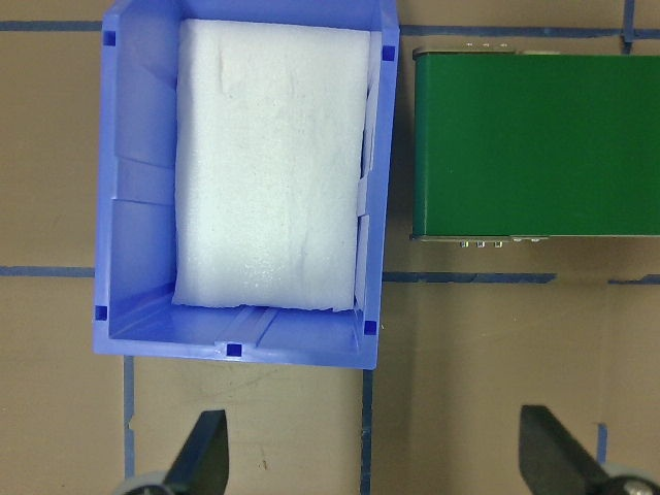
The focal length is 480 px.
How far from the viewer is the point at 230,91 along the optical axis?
16.95 inches

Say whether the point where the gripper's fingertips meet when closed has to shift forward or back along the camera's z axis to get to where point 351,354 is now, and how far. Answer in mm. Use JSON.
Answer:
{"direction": "forward", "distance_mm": 178}

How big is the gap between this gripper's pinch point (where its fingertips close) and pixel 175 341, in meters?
0.221

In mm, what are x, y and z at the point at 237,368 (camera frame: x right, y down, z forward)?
(-95, 120, 479)

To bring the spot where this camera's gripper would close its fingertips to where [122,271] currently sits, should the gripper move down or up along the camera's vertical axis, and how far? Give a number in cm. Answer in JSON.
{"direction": "up", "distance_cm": 4.1}

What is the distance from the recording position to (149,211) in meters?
0.391

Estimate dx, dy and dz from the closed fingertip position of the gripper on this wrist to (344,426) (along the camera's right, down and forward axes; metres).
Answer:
(0.000, 0.121, 0.323)

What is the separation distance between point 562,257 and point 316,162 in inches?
10.24

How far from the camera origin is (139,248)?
37.7 centimetres

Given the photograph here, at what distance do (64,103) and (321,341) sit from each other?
34.3 cm

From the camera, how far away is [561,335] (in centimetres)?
47.8

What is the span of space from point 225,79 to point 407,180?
0.635 feet

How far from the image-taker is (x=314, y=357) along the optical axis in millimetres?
339

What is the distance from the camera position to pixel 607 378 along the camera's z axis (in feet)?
1.577

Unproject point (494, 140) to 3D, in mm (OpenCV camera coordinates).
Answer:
(133, -90, 394)

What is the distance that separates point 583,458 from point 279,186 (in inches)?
13.97

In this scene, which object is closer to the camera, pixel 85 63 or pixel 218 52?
pixel 218 52

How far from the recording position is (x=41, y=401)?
0.481 m

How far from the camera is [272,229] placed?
0.437 meters

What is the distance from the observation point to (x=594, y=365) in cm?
48.0

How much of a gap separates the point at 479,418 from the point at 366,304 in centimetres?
23.1

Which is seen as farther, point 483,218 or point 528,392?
point 528,392

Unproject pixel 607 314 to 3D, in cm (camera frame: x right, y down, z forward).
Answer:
(27.5, 6.5, 47.7)

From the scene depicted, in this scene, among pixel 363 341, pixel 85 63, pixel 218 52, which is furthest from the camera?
pixel 85 63

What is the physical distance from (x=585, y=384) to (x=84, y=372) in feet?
1.653

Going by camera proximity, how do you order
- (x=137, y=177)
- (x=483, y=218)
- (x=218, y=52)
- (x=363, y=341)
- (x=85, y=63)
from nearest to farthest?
(x=363, y=341)
(x=137, y=177)
(x=483, y=218)
(x=218, y=52)
(x=85, y=63)

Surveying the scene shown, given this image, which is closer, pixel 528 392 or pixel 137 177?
pixel 137 177
